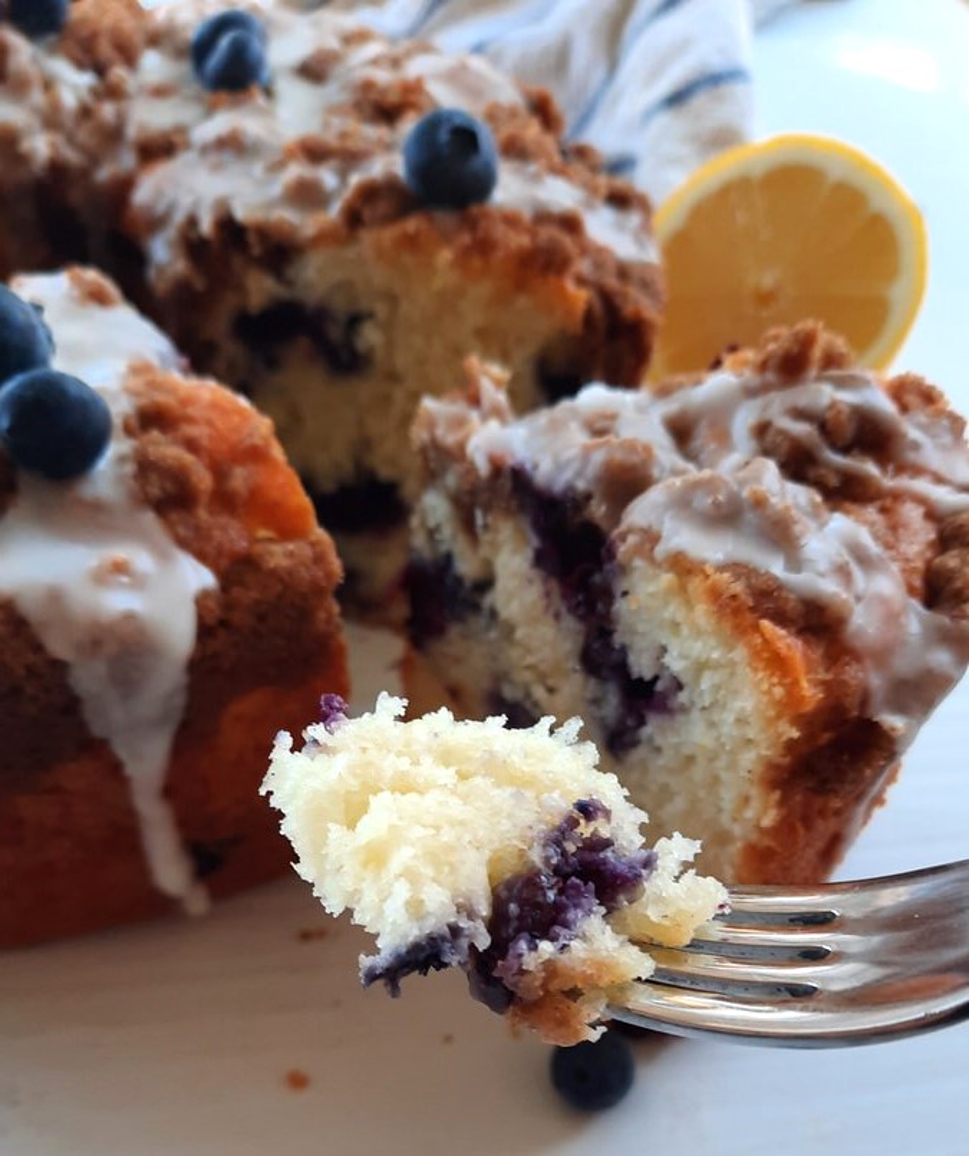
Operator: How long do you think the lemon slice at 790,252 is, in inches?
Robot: 2.0 in
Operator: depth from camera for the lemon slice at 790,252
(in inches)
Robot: 14.9 in
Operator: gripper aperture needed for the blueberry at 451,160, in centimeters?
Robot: 1.6 cm
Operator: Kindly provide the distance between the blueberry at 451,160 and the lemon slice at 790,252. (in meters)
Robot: 0.080 m
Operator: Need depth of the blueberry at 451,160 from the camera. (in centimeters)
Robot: 33.0 cm
